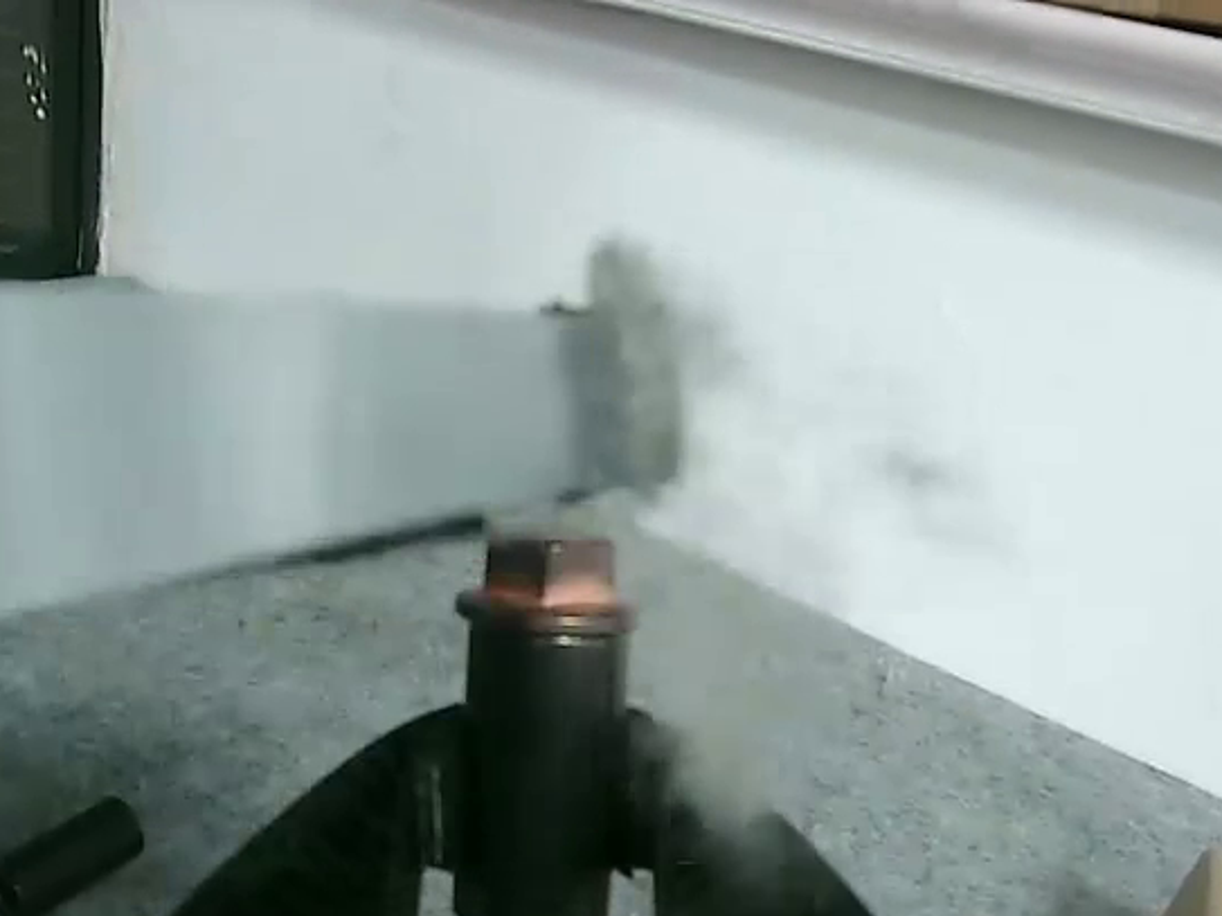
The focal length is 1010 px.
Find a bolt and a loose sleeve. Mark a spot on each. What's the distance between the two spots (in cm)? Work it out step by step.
Bolt: pixel (552, 575), depth ≈ 10.5 cm
Loose sleeve: pixel (64, 856), depth ≈ 25.3 cm
Gap in the image plane ≈ 14.7 cm
Depth gap = 25.3 − 10.5 = 14.8 cm
Distance = √(gap in the image plane² + depth gap²) = √(14.7² + 14.8²) = 20.9 cm
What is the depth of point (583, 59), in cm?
48.2
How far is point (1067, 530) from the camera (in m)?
0.424
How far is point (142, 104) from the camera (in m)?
0.641
